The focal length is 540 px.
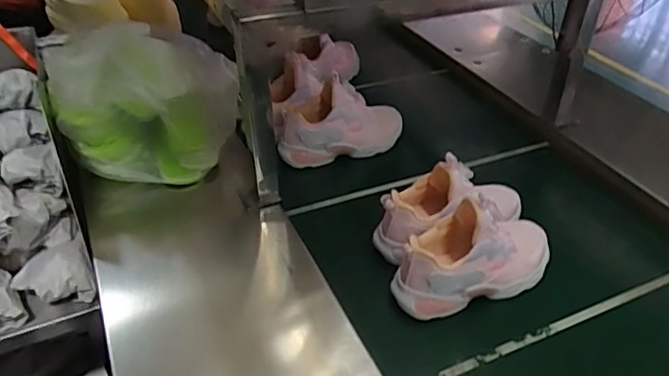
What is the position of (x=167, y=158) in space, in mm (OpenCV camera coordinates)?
(-243, -43, 807)

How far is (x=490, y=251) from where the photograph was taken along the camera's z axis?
24.01 inches

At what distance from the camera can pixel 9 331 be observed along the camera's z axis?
63.5 cm

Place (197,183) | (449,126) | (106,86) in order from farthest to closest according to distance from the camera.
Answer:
(449,126) → (197,183) → (106,86)

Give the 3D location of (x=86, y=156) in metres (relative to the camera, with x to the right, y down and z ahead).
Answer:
(-0.339, -0.043, 0.760)

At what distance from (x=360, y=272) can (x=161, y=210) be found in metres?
0.308

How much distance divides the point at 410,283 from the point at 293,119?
1.155 ft

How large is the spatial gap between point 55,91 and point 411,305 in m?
0.527

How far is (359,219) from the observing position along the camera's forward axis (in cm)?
80.1

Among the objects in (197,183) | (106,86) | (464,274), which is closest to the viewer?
(464,274)

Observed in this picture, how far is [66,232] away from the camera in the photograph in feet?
2.302

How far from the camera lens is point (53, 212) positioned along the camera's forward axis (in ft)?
2.276

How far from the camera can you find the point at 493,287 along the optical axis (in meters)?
0.626

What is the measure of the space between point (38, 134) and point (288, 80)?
0.387 m

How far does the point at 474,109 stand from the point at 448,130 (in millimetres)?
69

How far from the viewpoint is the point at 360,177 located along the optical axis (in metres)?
0.927

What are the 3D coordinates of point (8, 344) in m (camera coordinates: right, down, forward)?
(-0.381, 0.183, 0.649)

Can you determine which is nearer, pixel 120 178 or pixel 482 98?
pixel 120 178

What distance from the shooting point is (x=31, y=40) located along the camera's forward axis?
33.53 inches

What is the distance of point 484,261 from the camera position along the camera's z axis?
1.988 feet

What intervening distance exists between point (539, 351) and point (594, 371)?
6.3 centimetres

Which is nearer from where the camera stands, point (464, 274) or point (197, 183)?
point (464, 274)
